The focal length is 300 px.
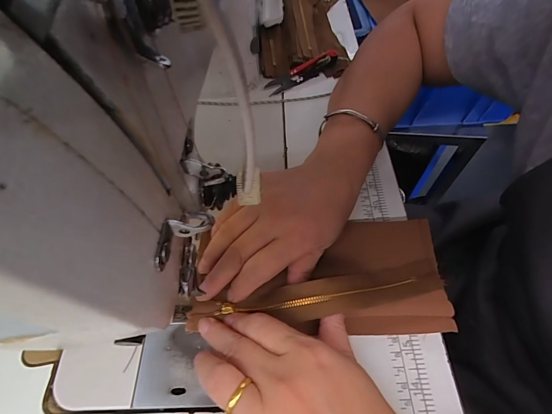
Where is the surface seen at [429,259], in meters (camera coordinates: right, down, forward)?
(0.133, 0.045, 0.259)

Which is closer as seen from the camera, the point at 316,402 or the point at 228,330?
the point at 316,402

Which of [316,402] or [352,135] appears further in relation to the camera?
[352,135]

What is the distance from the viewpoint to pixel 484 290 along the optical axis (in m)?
0.376

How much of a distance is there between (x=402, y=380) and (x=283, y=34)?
16.29 inches

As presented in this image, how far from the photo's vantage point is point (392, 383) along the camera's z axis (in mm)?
216

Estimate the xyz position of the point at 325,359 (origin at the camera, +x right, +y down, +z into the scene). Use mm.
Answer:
(29, 89, 175)

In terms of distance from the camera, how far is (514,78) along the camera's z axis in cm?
25.9

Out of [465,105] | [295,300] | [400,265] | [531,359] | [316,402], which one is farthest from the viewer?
[465,105]

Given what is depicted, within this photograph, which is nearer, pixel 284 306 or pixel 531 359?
pixel 284 306

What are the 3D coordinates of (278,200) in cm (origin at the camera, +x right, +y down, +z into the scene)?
(0.2, -0.5, 22.9)

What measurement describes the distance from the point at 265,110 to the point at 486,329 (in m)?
0.375

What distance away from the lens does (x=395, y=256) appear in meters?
0.263

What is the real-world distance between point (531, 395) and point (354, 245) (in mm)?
257

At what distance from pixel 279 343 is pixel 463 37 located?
306 mm

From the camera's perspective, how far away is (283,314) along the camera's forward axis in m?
0.229

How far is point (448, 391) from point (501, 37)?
0.930ft

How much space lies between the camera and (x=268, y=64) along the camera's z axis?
1.315ft

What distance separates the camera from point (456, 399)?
0.207 meters

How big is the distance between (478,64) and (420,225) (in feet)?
0.519

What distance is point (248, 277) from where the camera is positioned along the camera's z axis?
0.711 ft

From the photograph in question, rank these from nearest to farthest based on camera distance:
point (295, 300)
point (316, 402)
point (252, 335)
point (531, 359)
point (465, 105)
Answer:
point (316, 402) < point (252, 335) < point (295, 300) < point (531, 359) < point (465, 105)

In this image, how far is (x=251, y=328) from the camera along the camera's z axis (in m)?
0.201
